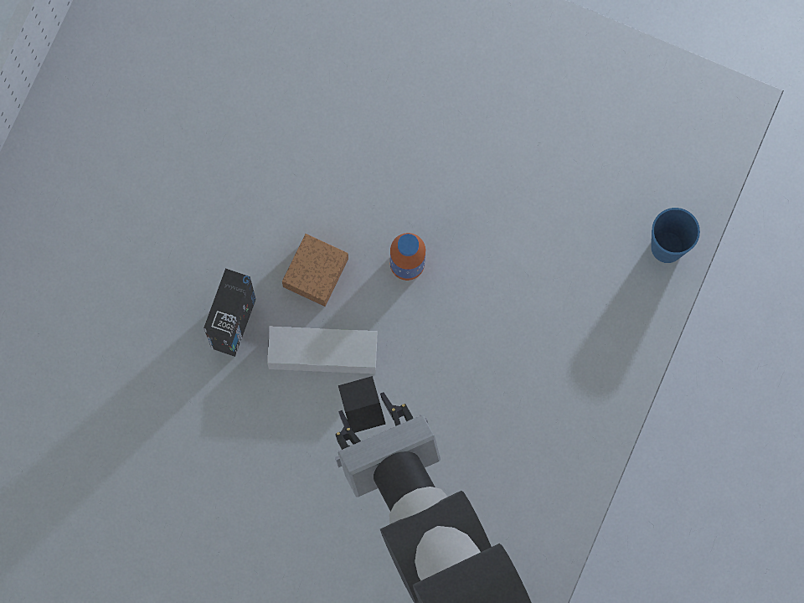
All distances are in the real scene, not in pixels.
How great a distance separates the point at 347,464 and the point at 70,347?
540mm

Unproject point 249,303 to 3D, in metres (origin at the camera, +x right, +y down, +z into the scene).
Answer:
(-0.220, 0.003, 3.566)

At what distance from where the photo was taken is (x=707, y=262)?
11.974ft

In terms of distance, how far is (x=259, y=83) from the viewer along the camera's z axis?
145.52 inches

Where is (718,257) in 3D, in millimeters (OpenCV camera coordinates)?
(579, -80, 4541)

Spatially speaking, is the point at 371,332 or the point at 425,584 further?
the point at 371,332

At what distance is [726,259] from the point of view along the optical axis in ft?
14.897

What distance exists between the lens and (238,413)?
3.601 m

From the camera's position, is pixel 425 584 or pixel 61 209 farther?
pixel 61 209

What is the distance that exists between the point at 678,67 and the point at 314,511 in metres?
0.857

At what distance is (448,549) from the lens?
3.093 metres

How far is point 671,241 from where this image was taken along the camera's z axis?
3.651 m

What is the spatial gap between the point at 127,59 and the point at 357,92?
0.346 m

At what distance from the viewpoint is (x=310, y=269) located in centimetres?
359.8

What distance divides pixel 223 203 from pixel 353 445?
0.521 metres

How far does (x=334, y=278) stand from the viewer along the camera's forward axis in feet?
11.797
